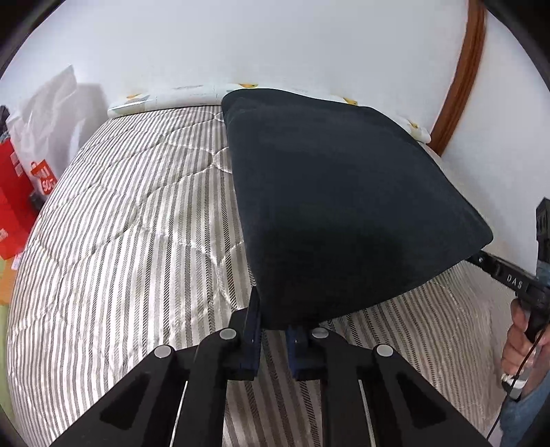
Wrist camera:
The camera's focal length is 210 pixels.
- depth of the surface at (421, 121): 49.9 cm
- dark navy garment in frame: yes
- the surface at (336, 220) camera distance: 11.5 cm
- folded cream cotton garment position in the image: not in the image
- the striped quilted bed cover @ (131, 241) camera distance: 15.0 cm
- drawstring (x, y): can't see any drawstring
